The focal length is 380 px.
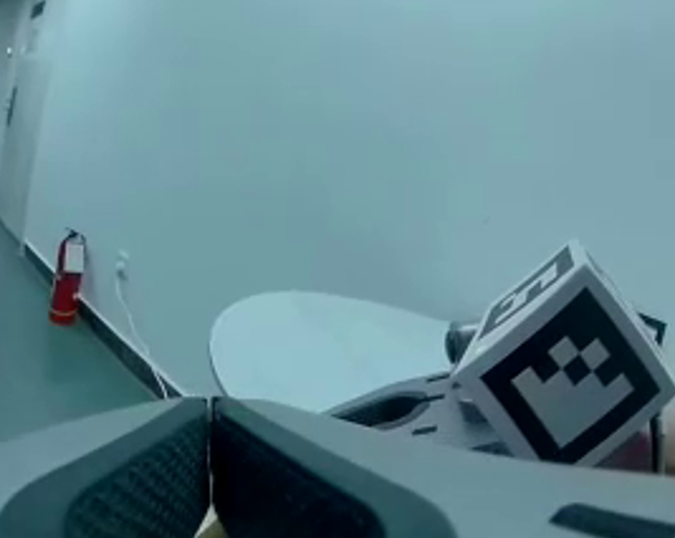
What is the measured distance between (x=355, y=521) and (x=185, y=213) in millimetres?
1340

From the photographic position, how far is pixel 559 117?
30.42 inches

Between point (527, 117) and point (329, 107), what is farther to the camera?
point (329, 107)

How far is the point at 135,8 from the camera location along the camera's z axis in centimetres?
135.6

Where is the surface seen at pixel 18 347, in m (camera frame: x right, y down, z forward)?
(-1.333, 0.400, 1.280)

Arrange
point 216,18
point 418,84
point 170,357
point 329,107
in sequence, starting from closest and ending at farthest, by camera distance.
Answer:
1. point 418,84
2. point 329,107
3. point 216,18
4. point 170,357

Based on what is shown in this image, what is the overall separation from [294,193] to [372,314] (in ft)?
1.508

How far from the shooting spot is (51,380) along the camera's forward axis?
4.000 ft

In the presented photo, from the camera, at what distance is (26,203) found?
2.002 m

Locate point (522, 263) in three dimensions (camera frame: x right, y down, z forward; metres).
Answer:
(0.394, -0.004, 0.839)

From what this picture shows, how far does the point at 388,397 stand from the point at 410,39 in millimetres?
920

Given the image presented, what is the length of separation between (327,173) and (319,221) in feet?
0.429

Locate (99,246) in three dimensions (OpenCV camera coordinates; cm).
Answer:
(-110.2, -8.4, 156.3)

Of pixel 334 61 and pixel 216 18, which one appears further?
pixel 216 18

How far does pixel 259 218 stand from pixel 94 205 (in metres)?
1.028

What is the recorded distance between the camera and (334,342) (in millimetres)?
601

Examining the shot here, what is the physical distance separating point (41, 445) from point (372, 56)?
1058 millimetres

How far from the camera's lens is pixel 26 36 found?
79.77 inches

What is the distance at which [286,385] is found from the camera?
0.444 m

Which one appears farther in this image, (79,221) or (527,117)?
(79,221)

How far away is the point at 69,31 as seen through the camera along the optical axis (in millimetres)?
1661

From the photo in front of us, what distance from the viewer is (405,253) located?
950mm

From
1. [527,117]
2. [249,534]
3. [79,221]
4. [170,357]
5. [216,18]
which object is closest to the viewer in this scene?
[249,534]
